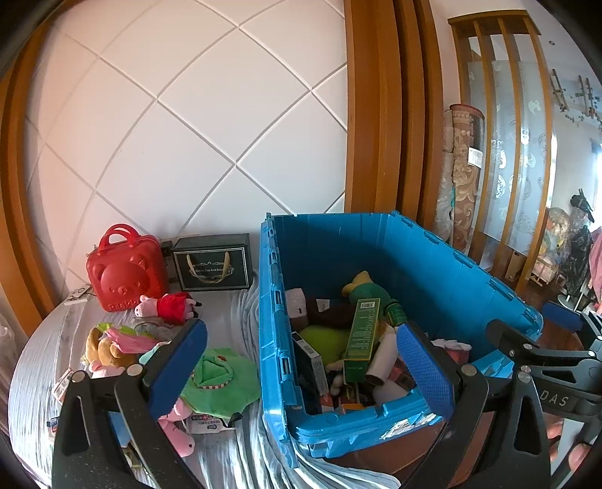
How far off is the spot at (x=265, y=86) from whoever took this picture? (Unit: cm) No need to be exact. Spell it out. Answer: seventy centimetres
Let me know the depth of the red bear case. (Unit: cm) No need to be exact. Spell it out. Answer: fifty-seven centimetres
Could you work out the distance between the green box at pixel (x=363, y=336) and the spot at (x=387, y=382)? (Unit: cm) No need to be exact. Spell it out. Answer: eleven centimetres
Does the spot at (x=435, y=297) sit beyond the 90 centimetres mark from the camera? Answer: no
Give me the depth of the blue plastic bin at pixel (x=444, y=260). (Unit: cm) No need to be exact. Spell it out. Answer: forty-five centimetres
